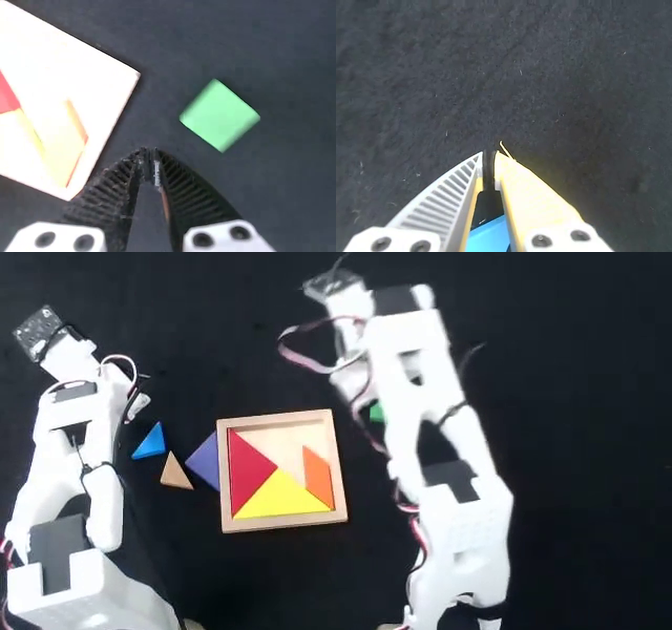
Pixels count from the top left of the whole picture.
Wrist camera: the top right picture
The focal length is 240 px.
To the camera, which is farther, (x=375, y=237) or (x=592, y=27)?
(x=592, y=27)

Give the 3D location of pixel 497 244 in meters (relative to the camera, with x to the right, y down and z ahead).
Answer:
(0.000, 0.068, 0.136)

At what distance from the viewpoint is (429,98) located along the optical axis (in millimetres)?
134

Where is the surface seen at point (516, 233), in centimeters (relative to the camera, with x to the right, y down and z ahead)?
(0.6, 3.6, 7.9)

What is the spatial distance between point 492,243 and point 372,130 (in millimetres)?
91

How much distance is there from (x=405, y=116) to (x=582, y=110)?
10.6 cm

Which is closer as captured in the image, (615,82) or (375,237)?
(375,237)

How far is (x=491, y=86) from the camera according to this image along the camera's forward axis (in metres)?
0.14

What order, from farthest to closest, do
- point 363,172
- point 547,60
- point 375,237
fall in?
point 547,60 > point 363,172 > point 375,237

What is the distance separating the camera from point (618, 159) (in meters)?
0.16

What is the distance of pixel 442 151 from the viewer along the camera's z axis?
0.14m

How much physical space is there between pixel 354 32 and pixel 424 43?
1.41 inches

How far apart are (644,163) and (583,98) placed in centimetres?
6.2

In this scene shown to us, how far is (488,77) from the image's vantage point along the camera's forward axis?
0.461ft

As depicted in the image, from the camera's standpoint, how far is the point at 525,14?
0.14 metres

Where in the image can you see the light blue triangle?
[489, 237]

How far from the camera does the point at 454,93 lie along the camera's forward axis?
137mm

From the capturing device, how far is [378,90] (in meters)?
0.13
